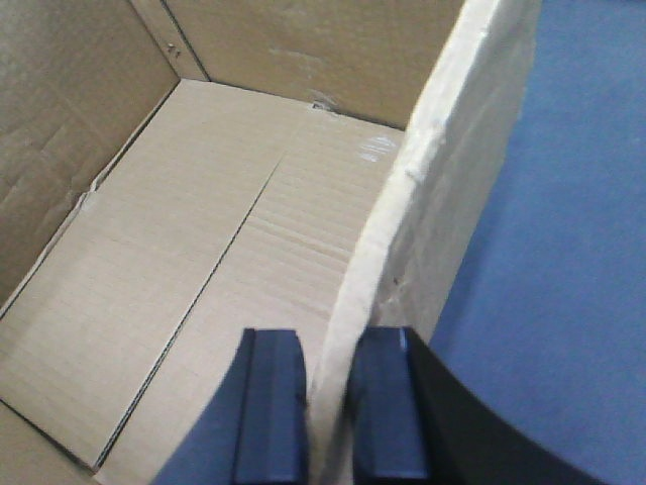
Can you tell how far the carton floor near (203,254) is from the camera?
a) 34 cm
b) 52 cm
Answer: a
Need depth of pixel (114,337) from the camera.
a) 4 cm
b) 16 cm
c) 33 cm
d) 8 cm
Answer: c
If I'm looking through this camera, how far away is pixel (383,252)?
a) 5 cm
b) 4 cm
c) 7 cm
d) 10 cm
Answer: d
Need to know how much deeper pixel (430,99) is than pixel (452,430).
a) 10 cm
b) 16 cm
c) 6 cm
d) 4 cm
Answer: d
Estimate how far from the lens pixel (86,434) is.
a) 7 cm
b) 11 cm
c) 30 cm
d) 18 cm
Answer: c
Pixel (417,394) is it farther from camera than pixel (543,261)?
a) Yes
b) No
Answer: b
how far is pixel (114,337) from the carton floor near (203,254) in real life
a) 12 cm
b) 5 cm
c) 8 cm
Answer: c
